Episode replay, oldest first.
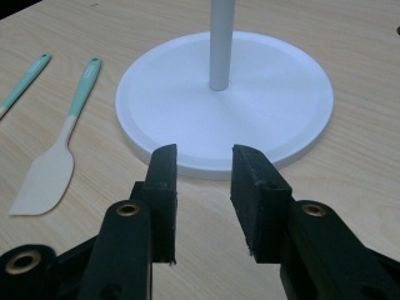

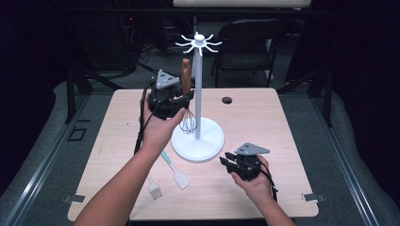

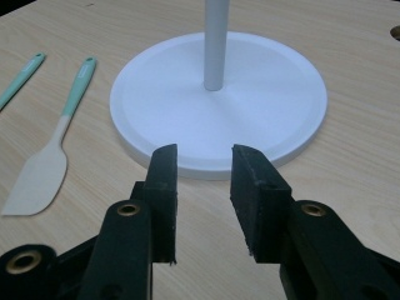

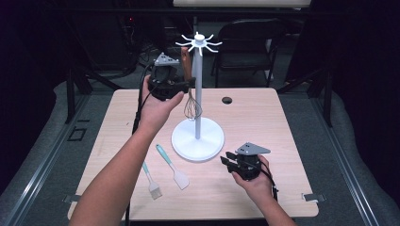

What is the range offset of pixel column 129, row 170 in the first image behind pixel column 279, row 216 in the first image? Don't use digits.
Fifteen centimetres.
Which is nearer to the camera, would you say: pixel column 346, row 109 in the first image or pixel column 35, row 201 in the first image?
Pixel column 35, row 201 in the first image.
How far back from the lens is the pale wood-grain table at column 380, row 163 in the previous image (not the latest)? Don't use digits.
Twenty-two centimetres.
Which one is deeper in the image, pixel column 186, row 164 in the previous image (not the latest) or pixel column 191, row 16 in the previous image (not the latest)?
Pixel column 191, row 16 in the previous image (not the latest).
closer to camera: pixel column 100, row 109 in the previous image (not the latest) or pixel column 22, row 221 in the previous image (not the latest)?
Pixel column 22, row 221 in the previous image (not the latest).
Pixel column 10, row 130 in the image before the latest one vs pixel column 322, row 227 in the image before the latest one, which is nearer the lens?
Pixel column 322, row 227 in the image before the latest one.
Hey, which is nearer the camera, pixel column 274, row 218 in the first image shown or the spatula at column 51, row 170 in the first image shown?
Pixel column 274, row 218 in the first image shown.
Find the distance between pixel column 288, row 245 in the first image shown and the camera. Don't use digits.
Eight centimetres.
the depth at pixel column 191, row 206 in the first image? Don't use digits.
Twenty centimetres.
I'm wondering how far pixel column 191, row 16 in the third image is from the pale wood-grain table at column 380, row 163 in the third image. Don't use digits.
Thirty-one centimetres.
